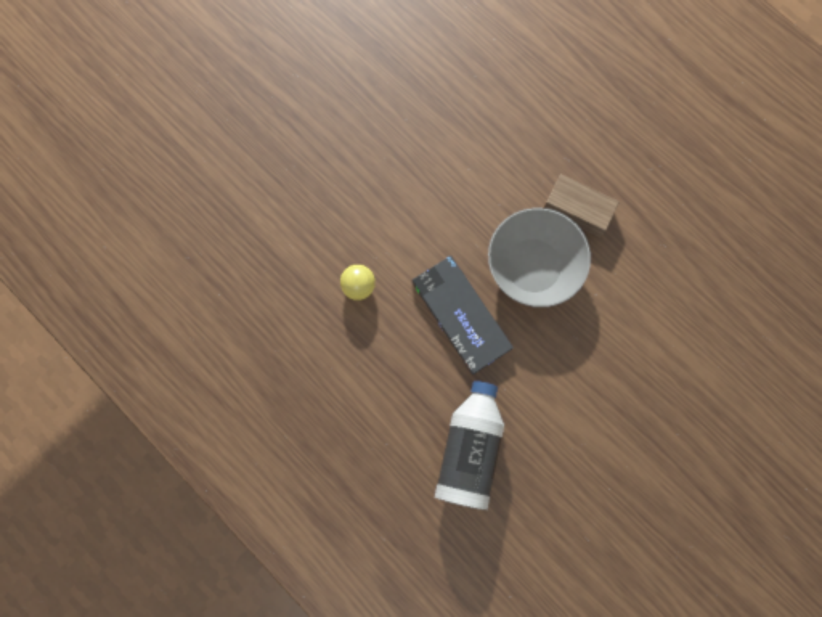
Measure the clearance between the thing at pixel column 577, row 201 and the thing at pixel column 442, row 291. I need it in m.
0.135
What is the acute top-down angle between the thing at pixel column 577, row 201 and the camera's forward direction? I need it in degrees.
64
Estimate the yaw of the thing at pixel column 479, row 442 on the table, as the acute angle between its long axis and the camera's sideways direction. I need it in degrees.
77
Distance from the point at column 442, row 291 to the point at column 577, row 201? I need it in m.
0.204
